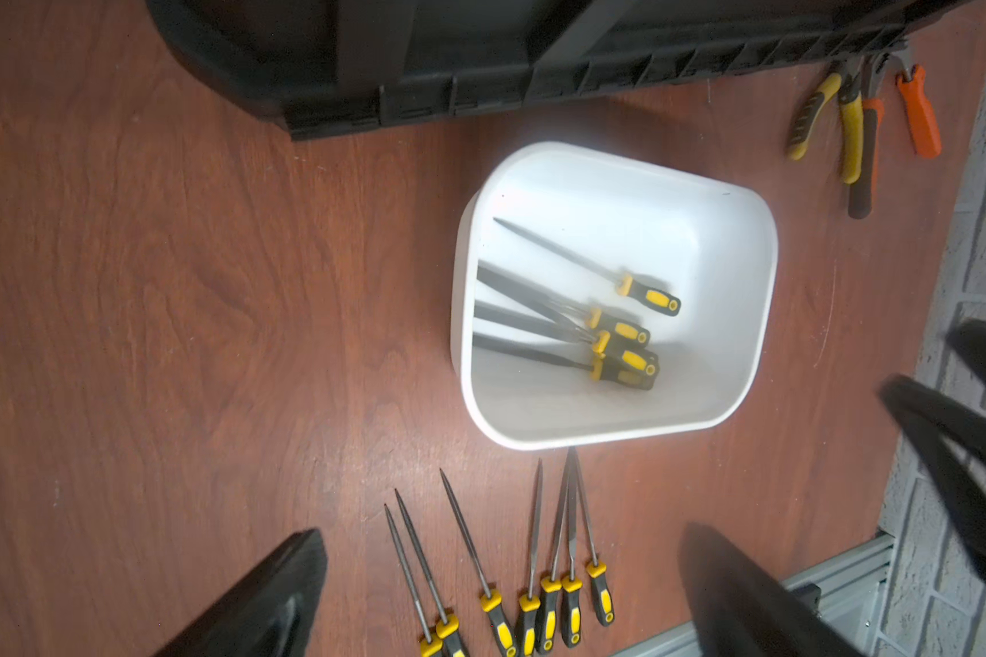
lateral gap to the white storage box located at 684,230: Right by 15.3 centimetres
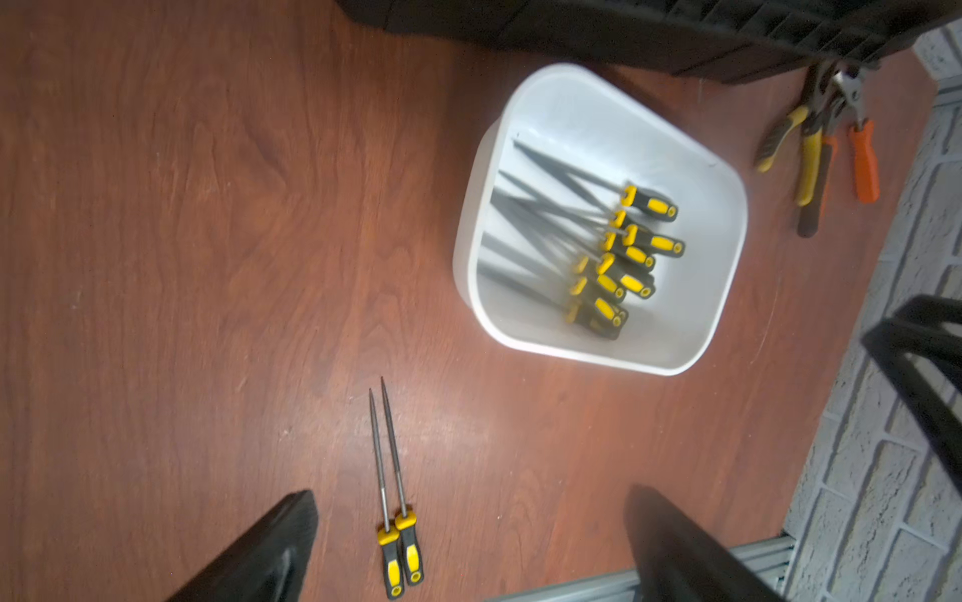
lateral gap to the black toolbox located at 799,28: Right by 20.3 centimetres
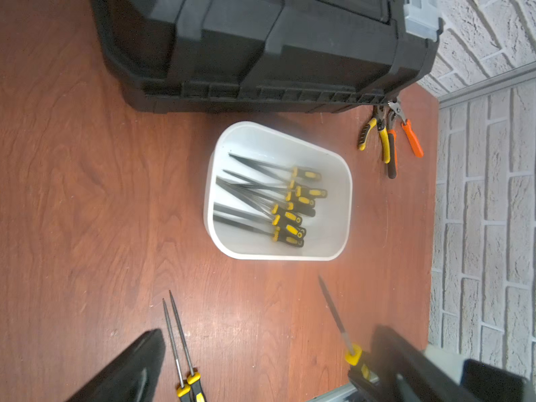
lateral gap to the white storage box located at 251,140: Left by 2.8 centimetres
